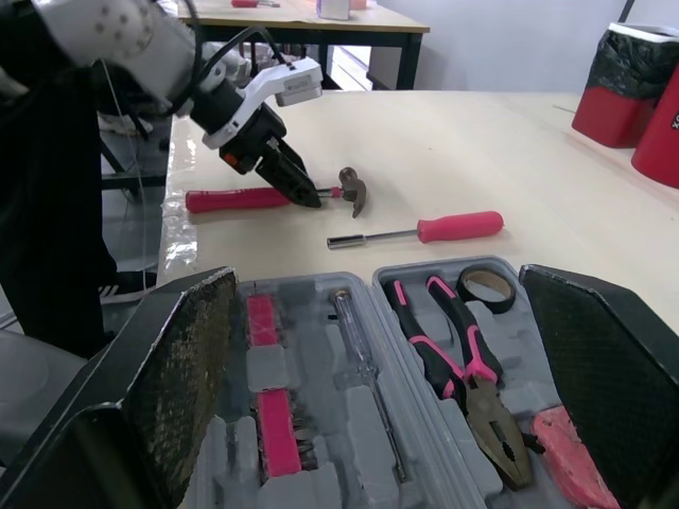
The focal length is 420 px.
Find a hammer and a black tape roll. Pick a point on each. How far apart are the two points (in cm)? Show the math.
Hammer: pixel (202, 202), depth ≈ 39.4 cm
Black tape roll: pixel (477, 276), depth ≈ 32.1 cm
Offset in the image plane ≈ 24.6 cm
Depth offset = 39.4 - 32.1 = 7.3 cm
Total distance = √(offset in the image plane² + depth offset²) = √(24.6² + 7.3²) = 25.7 cm
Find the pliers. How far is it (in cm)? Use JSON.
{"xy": [470, 386], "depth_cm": 24.4}
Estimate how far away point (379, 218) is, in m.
0.402
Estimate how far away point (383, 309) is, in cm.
28.4
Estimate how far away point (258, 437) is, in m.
0.213
